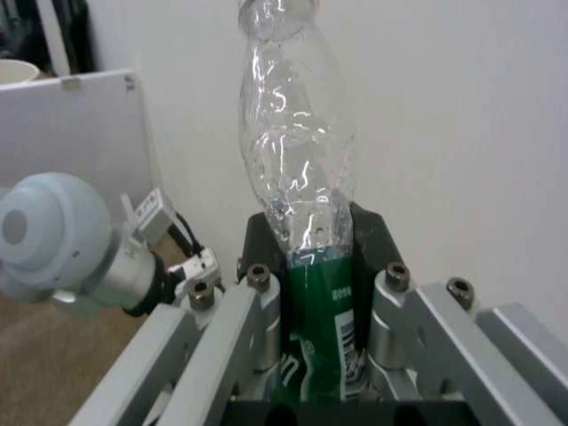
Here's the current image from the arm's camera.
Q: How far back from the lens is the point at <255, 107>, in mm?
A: 116 mm.
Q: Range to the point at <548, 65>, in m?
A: 0.283 m.
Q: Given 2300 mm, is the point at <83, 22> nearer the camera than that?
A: Yes.
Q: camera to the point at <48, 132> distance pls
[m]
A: 0.766 m.
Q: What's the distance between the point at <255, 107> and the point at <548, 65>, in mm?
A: 328 mm.
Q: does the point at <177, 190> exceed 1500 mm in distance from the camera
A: No.
